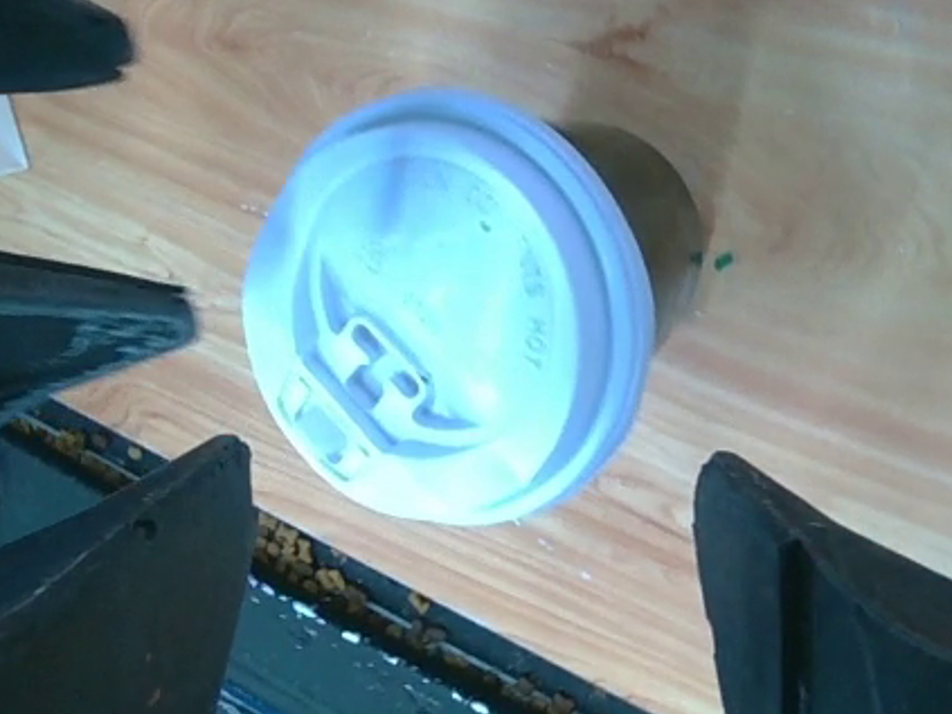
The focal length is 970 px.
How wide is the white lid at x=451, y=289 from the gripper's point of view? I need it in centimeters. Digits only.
8.7
